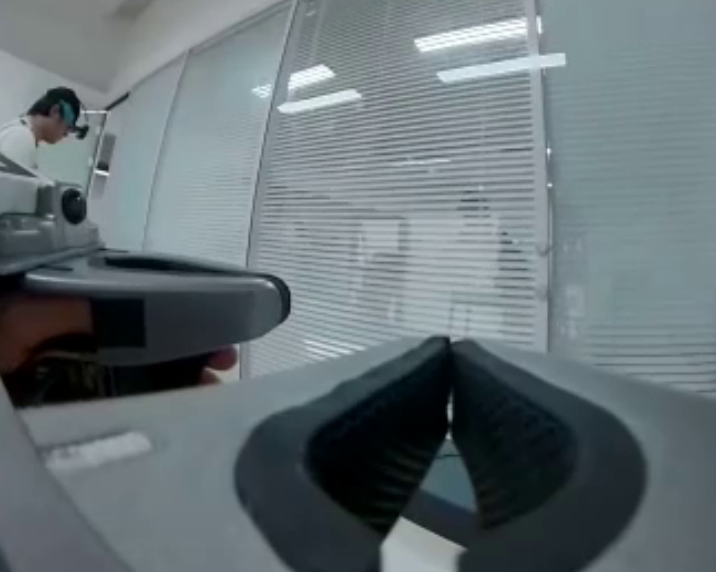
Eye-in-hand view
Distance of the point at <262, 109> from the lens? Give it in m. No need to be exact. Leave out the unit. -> 1.39
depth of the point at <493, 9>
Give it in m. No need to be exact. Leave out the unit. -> 0.75
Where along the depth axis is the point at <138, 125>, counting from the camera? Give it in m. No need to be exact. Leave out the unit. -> 2.34
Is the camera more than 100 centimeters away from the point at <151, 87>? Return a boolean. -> true
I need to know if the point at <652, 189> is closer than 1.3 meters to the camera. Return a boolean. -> true
